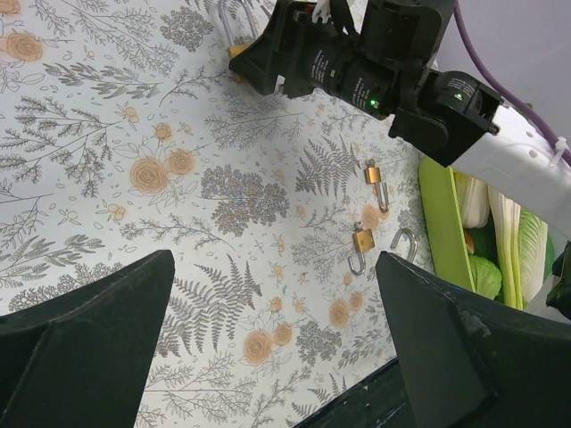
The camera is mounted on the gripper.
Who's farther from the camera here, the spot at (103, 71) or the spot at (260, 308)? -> The spot at (260, 308)
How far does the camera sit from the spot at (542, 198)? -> 0.325 m
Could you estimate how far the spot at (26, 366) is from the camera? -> 0.064 m
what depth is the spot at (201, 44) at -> 0.440 m
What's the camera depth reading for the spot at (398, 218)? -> 0.638 m
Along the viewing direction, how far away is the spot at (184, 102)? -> 0.414 m
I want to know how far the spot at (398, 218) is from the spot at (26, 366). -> 0.633 m
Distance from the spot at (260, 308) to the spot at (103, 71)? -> 0.320 m
